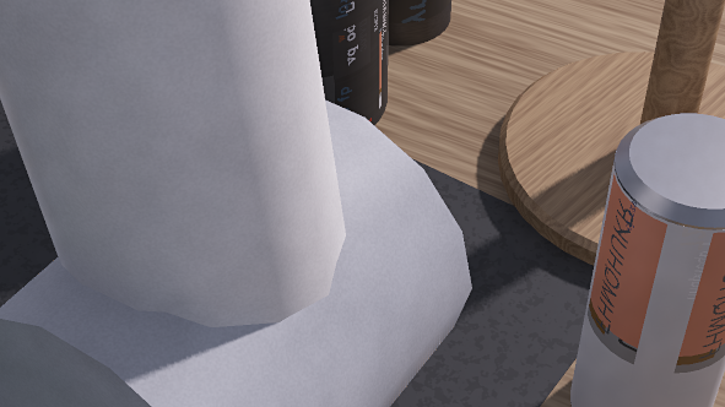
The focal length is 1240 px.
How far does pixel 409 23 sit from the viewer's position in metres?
0.648

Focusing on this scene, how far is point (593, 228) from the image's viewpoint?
541mm

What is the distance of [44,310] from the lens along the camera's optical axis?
0.973 feet

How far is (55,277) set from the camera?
12.18 inches

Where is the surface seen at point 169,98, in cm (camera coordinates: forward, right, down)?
(25.4, -4.0, -2.2)

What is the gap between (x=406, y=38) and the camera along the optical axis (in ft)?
2.147

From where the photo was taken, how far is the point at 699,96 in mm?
546

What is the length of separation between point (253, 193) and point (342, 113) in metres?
0.075

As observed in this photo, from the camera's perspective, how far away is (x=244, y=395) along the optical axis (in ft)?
0.964

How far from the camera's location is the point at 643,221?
0.390 m

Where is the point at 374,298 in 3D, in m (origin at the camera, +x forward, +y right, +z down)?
(0.325, 0.003, 0.025)

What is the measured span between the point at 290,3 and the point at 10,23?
0.059m

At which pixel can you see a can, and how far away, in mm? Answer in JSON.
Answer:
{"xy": [671, 281], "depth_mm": 399}
